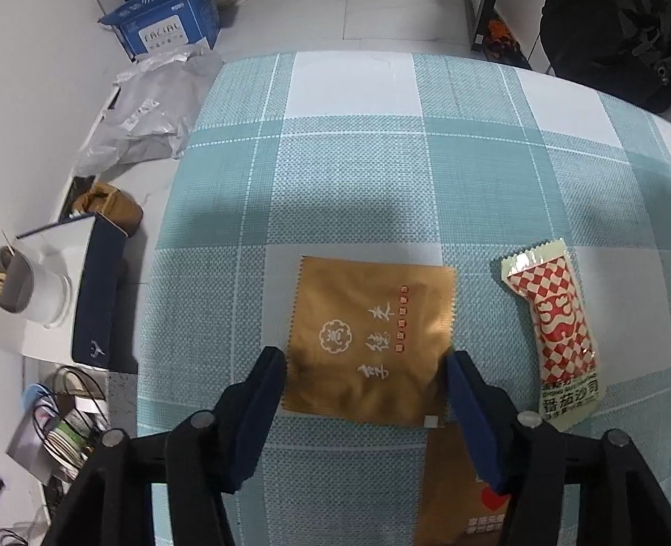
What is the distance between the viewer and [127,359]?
1.846 ft

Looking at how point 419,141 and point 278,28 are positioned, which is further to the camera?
point 278,28

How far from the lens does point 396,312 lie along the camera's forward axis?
12.1cm

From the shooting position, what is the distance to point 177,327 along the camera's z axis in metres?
0.131

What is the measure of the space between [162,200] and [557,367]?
30.77 inches

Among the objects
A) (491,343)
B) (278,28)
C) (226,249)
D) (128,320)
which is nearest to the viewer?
(491,343)

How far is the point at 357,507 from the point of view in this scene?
0.104m

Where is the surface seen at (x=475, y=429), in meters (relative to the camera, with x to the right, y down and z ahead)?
(0.039, 0.044, 0.077)

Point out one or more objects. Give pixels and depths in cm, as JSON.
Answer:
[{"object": "table", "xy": [469, 170], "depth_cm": 14.2}, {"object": "gold packet", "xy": [369, 333], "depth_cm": 12.0}]

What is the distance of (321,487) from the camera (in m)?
0.107

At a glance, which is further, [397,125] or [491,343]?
[397,125]

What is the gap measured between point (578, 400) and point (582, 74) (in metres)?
0.467

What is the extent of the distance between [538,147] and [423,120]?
0.067 m

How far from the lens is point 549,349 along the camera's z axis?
10.8 centimetres

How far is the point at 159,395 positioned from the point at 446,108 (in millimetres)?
203

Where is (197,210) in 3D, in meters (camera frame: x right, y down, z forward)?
(-0.068, -0.031, 0.147)

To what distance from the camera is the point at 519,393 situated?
11.1 centimetres

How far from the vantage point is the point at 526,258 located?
0.395 ft
